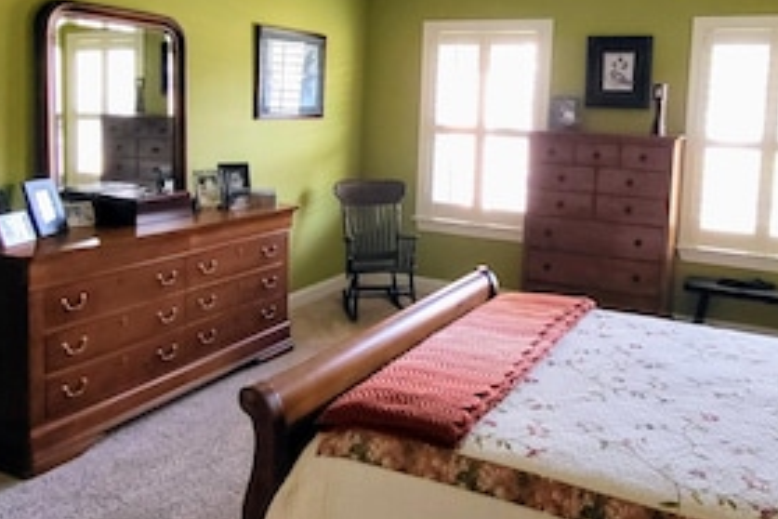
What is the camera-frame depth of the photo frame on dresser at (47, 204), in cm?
280.9
